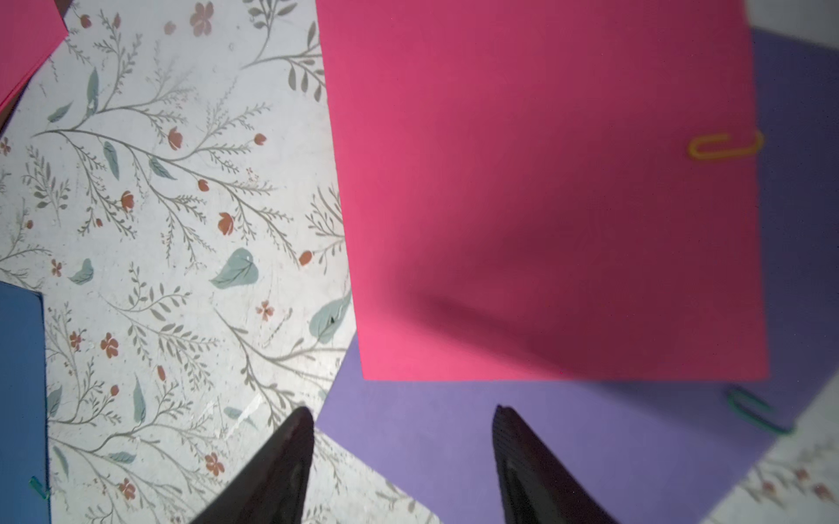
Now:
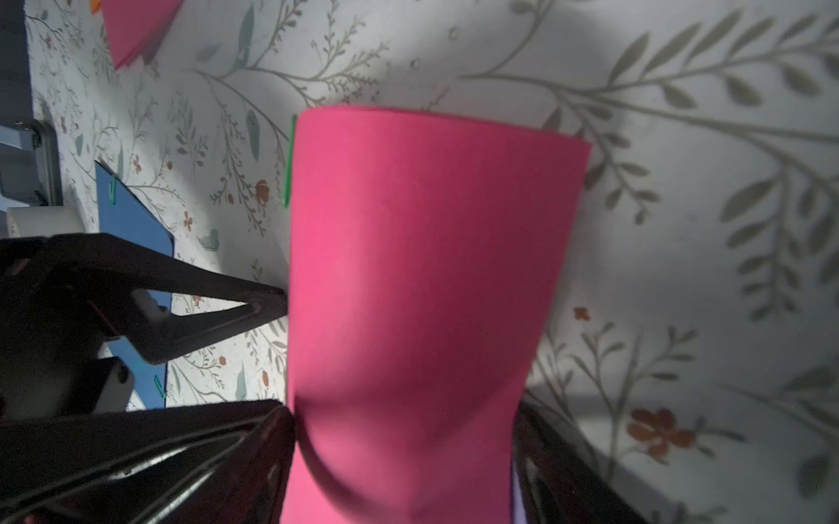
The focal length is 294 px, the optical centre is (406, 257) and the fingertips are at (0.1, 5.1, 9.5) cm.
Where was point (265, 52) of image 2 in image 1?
[111, 96]
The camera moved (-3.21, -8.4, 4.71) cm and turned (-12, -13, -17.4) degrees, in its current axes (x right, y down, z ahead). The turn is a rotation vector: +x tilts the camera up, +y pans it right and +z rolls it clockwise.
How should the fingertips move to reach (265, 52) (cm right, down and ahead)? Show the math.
Same point in image 1: (111, 96)
Lens distortion: small
With the camera's turn undone = (111, 96) rotated by (12, 13, 17.4) degrees = (251, -33)
Disparity in y = -33 - 52 = -85 px
Pixels from centre = -33 - 257 = -290 px
Depth = (focal length * move down - pixels from centre * move ahead) / disparity = (294 * (-8.4) - (-290) * 4.71) / (-85) = (-2469.6 - (-1365.9)) / (-85) = -1103.7 / (-85) = 13.0 cm
Right of the camera ~ -6.2 cm
Down from the camera ~ -8.5 cm
Offset = (right, down, depth) - fingertips = (-6.2, -8.5, 13.0) - (0.1, 5.1, 9.5) = (-6.3, -13.6, 3.5) cm
Is that point where the fingertips would close? no
